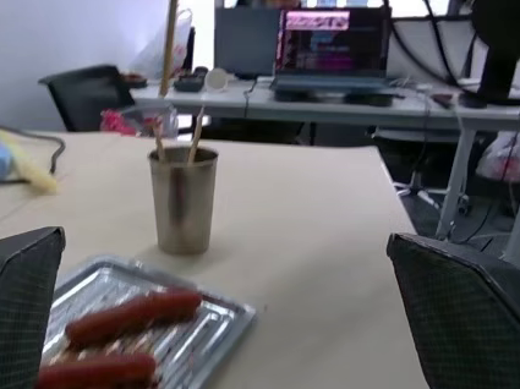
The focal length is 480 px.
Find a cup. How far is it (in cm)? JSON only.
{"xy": [184, 187], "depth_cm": 40.1}
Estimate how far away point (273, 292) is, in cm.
35.9
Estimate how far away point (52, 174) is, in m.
0.638
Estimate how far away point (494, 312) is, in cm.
6.9
